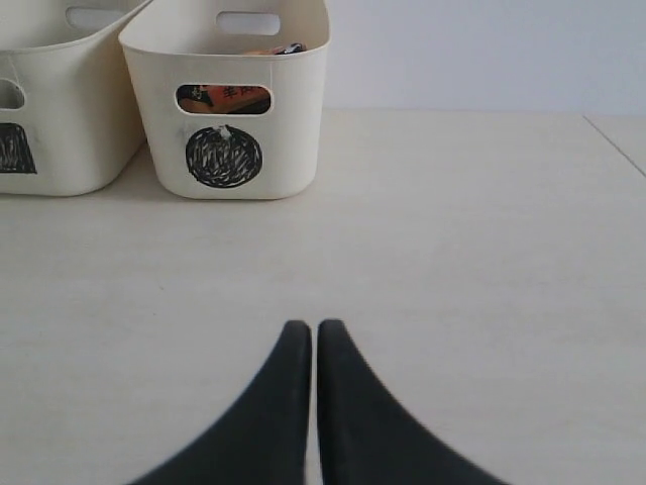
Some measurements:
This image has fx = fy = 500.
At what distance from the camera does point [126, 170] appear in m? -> approx. 0.52 m
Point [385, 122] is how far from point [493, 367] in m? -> approx. 0.38 m
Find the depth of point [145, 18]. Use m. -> approx. 0.49 m
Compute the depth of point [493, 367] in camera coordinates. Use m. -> approx. 0.33 m
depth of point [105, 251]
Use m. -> approx. 0.41 m
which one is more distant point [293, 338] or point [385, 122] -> point [385, 122]
